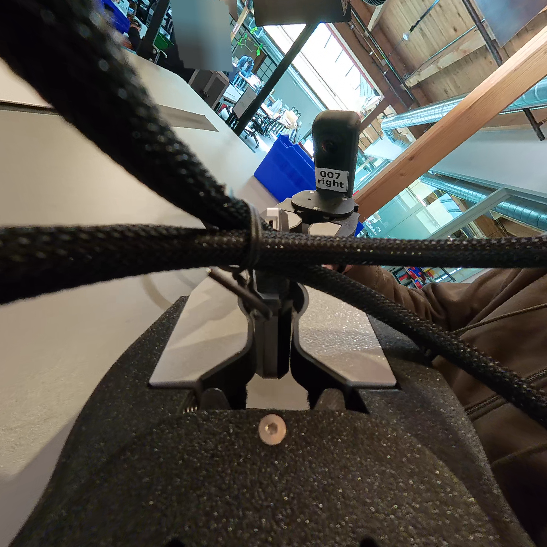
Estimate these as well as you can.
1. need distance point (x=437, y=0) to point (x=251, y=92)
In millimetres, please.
2905 millimetres.
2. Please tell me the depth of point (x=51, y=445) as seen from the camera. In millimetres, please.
92 millimetres.
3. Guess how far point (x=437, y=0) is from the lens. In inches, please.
119.2 inches.
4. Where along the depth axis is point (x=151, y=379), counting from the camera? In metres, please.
0.064 metres.
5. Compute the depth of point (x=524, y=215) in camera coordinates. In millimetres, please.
2886 millimetres.
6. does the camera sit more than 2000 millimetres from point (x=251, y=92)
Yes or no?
Yes.
